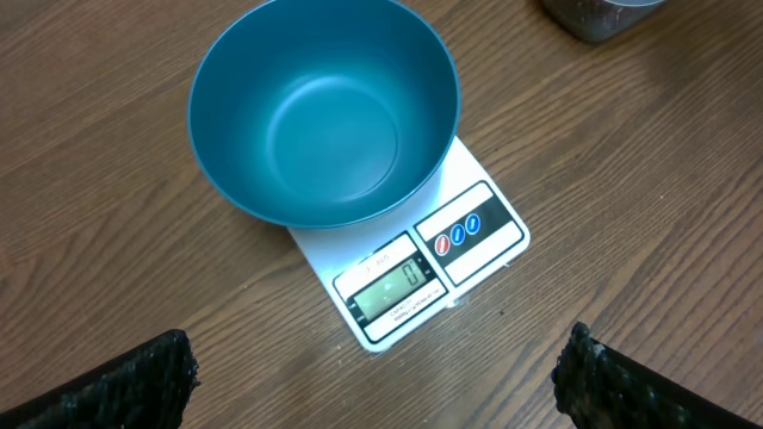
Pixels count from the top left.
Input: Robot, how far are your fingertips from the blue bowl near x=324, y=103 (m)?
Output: Around 0.250 m, I'd say.
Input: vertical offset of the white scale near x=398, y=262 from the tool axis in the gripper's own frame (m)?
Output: It's 0.087 m down in the gripper's frame.
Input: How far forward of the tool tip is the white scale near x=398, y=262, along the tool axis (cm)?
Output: Approximately 17.4 cm.
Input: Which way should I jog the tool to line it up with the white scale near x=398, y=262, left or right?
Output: Right, judging by the image.
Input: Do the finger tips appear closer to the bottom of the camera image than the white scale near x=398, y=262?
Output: Yes.
